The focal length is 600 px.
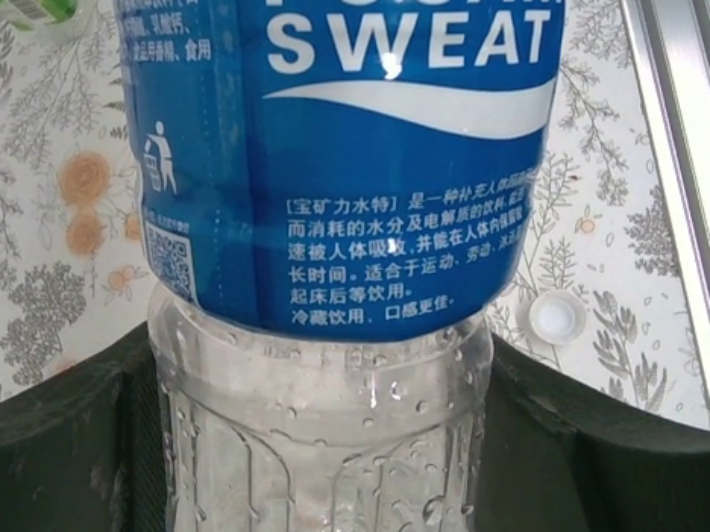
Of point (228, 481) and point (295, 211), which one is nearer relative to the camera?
point (295, 211)

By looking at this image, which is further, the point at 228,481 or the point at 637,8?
the point at 637,8

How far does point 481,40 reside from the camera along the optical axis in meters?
0.062

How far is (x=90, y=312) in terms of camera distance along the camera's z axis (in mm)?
390

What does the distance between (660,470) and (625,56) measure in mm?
383

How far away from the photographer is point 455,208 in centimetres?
6.7

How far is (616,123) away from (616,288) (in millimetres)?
101

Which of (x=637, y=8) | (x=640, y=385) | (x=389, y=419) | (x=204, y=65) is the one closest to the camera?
(x=204, y=65)

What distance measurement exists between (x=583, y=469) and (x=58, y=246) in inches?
16.08

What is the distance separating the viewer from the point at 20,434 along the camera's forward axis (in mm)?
70

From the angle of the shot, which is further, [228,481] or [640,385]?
[640,385]

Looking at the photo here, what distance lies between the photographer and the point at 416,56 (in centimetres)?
6.0

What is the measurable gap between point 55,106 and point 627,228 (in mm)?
397

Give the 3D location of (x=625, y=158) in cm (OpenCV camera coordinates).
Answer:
(16.2, -6.5, 36.5)

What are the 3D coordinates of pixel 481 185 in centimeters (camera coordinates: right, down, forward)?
(1.4, -0.9, 6.8)

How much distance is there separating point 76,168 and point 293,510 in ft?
1.259

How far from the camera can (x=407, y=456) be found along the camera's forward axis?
92 mm

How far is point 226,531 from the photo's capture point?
10.0 centimetres

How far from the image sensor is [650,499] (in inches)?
2.11

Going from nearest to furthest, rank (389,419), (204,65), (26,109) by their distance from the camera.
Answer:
1. (204,65)
2. (389,419)
3. (26,109)

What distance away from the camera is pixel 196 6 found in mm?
61

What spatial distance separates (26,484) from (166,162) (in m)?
0.040

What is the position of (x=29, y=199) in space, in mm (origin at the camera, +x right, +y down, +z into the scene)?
(-235, -48, 410)
